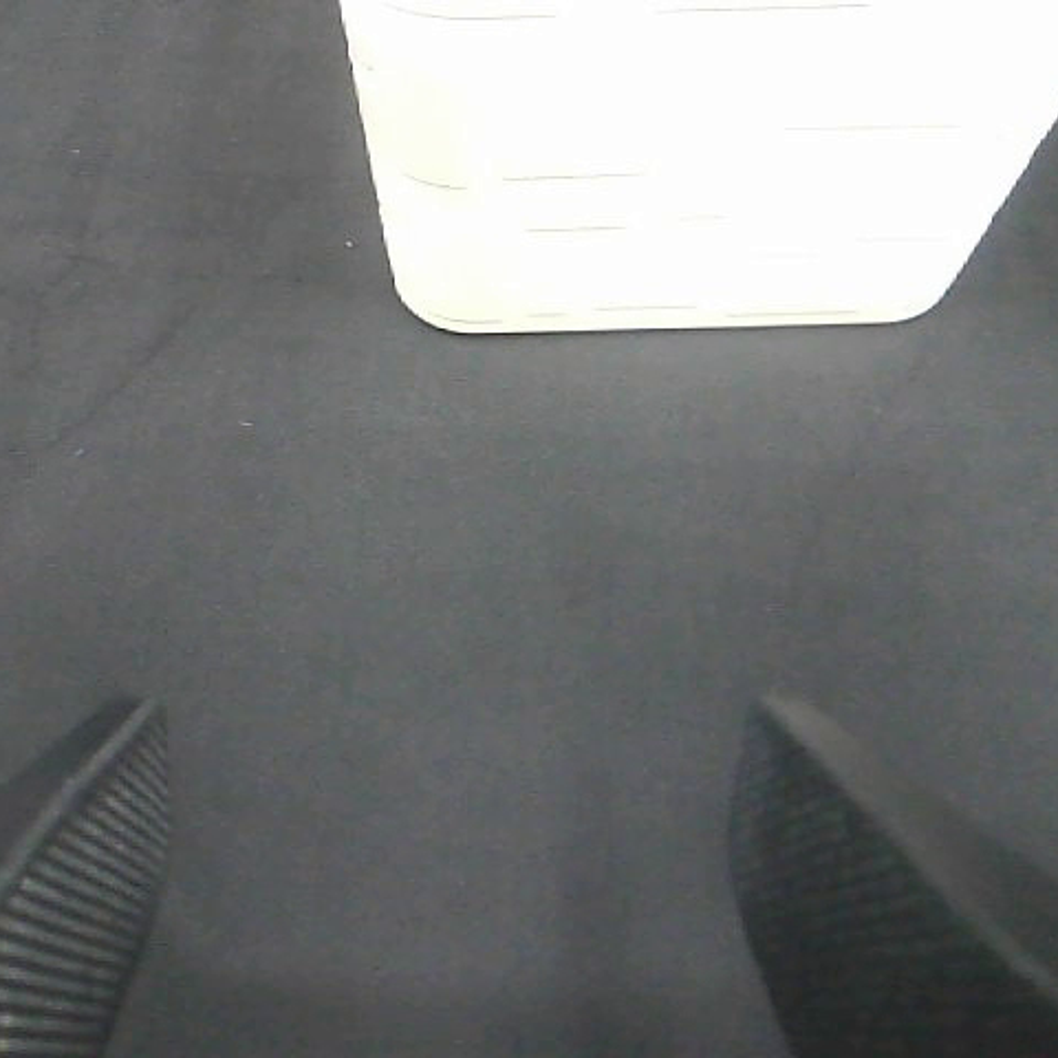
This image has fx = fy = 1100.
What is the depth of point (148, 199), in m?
0.471
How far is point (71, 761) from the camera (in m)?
0.098
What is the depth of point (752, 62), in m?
0.313
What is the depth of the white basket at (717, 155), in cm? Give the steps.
Actual span: about 21.1 cm
Opposite edges: (371, 166), (1026, 166)
Span in the image = 1026 - 371 = 655 px
Depth = focal length * actual span / span in the image = 1100 * 21.1 / 655 = 35.4 cm
